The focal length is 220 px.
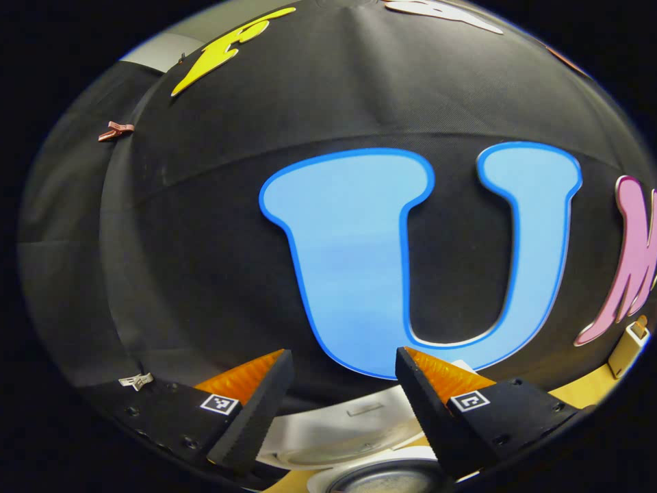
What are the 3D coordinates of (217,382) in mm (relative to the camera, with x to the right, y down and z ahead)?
(-61, 81, 85)

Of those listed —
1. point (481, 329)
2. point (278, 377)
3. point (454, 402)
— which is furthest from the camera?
point (481, 329)

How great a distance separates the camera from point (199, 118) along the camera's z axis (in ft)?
0.755

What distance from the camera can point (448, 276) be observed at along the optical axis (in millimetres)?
181

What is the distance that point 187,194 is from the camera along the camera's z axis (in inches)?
10.35

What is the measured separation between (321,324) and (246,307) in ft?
0.365

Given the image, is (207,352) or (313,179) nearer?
(313,179)

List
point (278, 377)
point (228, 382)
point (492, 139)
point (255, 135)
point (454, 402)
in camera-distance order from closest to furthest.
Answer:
point (454, 402) → point (228, 382) → point (278, 377) → point (492, 139) → point (255, 135)

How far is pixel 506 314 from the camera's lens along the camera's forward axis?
16.5 centimetres

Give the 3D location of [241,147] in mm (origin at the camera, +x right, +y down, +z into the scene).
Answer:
(-104, -131, 219)

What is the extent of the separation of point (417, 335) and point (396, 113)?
254mm

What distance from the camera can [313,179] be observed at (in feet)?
0.652

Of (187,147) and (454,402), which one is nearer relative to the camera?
(454,402)

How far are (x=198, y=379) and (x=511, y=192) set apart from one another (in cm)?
64.7

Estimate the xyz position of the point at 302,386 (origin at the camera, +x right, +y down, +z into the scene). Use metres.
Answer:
(-0.045, 0.245, 0.274)

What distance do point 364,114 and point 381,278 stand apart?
18.1cm

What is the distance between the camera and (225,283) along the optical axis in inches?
10.80

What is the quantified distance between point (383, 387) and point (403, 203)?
0.263m

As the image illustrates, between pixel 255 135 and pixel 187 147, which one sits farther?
pixel 187 147

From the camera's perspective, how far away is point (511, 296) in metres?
0.160

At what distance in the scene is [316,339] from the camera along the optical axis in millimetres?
242

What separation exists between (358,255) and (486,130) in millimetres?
188

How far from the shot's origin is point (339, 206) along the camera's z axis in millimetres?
197
